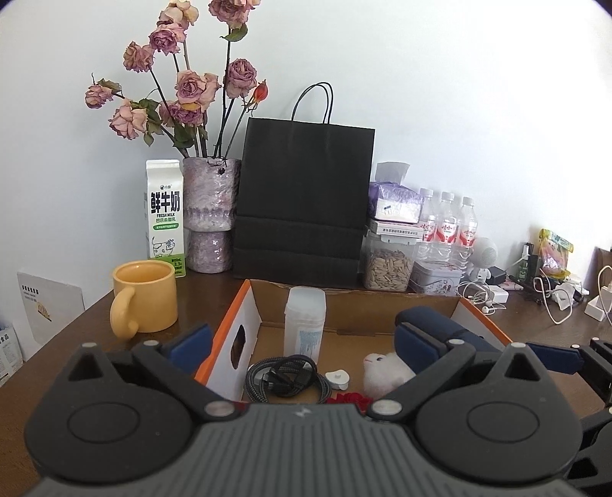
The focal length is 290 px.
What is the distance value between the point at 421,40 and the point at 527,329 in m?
0.73

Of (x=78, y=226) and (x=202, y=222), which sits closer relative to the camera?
(x=202, y=222)

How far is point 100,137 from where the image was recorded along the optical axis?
0.59 m

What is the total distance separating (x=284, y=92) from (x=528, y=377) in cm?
67.7

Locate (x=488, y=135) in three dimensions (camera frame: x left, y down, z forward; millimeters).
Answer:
(-502, -324, 607)

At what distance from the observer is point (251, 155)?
529 millimetres

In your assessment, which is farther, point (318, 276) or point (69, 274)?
point (69, 274)

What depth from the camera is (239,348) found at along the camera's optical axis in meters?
0.29

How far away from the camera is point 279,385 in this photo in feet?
0.89

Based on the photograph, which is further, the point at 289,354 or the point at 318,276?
the point at 318,276

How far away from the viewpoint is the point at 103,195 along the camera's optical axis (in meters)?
0.64

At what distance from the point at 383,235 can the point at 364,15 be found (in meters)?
0.57

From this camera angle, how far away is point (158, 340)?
13.31 inches

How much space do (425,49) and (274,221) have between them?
59.5cm

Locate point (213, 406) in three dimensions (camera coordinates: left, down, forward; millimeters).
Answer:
(21, 36, 59)

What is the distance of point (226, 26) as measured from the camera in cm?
52.4

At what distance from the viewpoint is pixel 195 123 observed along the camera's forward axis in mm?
451

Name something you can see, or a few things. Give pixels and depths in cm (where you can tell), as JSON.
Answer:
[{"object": "yellow mug", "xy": [147, 296], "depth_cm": 33.1}, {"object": "seed jar", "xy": [388, 267], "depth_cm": 57.5}, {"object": "navy case", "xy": [439, 325], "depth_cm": 27.0}, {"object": "red flower", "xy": [350, 400]}, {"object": "cardboard box", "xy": [479, 317], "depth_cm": 33.9}, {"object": "white plush toy", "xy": [386, 367], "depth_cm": 26.4}]
